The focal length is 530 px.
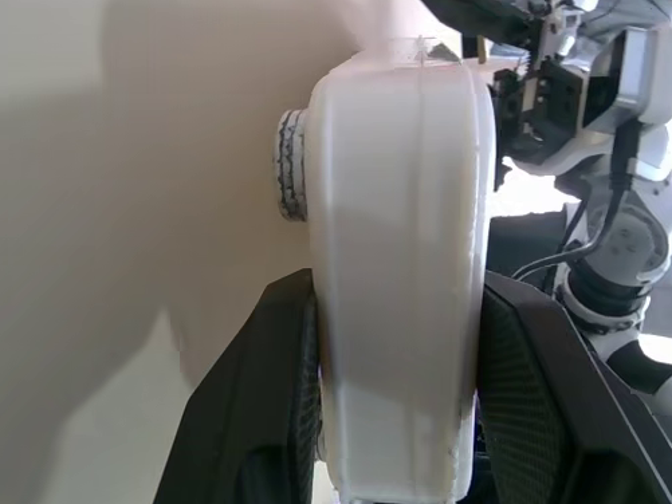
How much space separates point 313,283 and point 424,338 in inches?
0.74

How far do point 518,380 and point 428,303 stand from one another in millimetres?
16

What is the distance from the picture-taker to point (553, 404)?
6.2cm

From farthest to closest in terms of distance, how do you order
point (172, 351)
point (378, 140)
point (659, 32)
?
point (659, 32)
point (172, 351)
point (378, 140)

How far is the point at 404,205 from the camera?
74 millimetres

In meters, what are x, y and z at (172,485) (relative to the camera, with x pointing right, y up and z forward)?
(-0.019, -0.027, 0.061)

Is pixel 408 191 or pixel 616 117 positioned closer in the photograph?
pixel 408 191

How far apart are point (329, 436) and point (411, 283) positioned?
35 mm

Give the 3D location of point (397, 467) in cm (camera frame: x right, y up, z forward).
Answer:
(1.1, -3.8, 9.2)

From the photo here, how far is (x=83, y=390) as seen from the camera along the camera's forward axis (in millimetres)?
87

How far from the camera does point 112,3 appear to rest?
0.09 meters

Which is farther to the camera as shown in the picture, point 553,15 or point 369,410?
point 553,15

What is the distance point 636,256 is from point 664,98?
13.1 cm

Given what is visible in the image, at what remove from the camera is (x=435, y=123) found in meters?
0.07

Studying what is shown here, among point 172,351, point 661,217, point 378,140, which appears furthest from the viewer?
point 661,217

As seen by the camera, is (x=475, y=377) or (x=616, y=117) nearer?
(x=475, y=377)

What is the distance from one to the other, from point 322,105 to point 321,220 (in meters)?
0.02

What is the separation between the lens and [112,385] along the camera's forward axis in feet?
0.30

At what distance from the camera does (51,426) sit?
0.274 ft

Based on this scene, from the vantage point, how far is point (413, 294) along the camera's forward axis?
0.08 metres

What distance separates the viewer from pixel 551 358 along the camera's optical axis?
2.58 inches

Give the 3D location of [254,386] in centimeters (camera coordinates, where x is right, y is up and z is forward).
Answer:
(-1.0, -1.7, 6.7)
